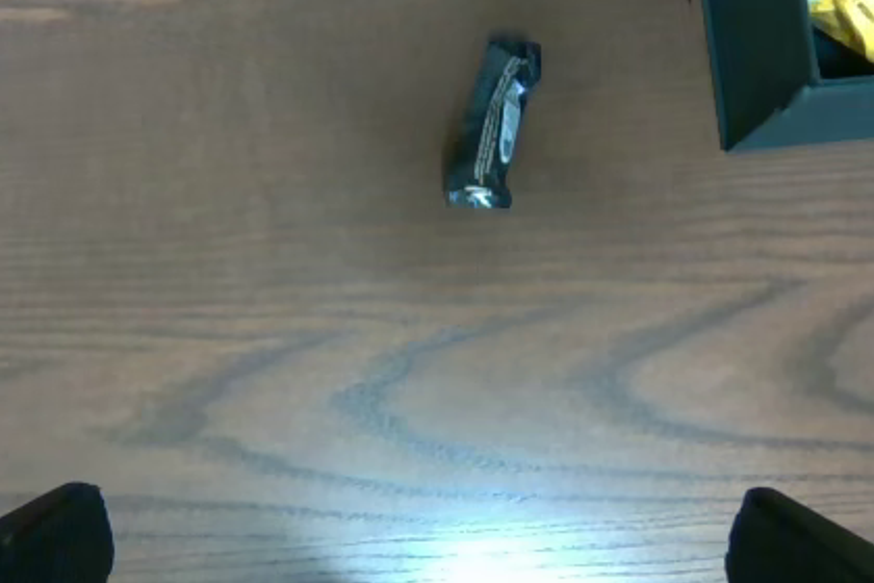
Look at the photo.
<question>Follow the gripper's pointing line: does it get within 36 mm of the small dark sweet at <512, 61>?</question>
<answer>No</answer>
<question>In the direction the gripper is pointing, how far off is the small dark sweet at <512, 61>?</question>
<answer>251 mm</answer>
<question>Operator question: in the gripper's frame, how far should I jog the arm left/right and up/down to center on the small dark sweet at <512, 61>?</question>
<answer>Right by 45 mm / up by 28 mm</answer>
